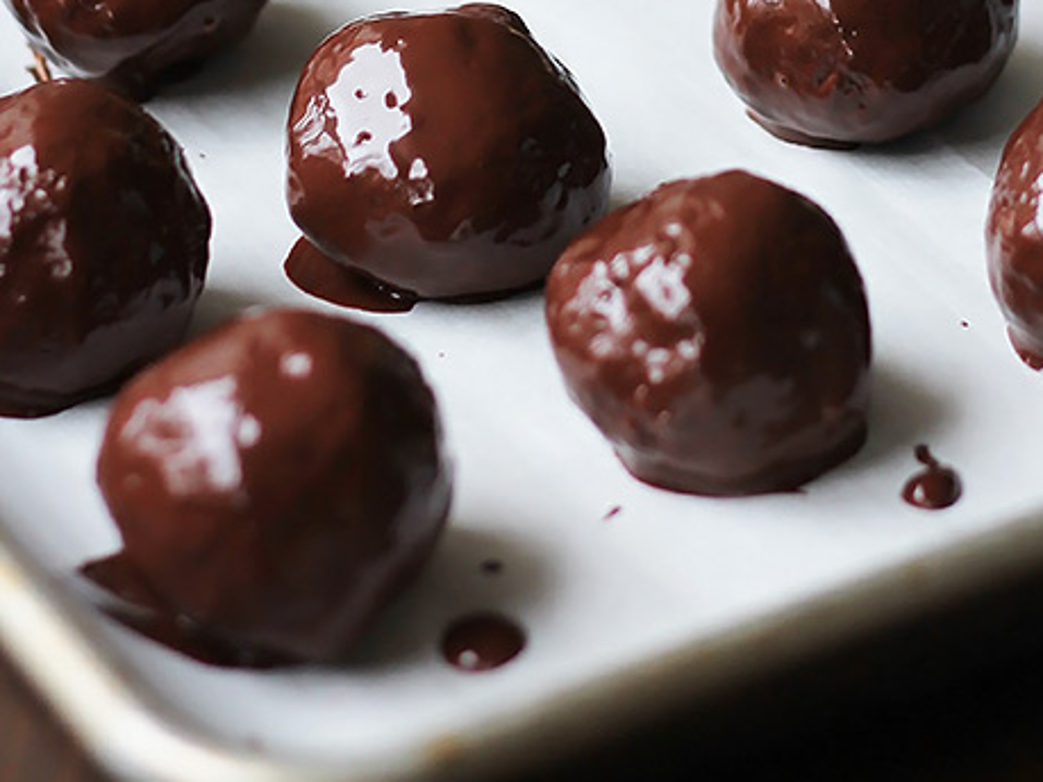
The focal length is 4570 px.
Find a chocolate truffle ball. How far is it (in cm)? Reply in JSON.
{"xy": [278, 483], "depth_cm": 46.8}
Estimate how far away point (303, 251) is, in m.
0.530
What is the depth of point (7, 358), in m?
0.498
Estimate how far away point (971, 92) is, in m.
0.548
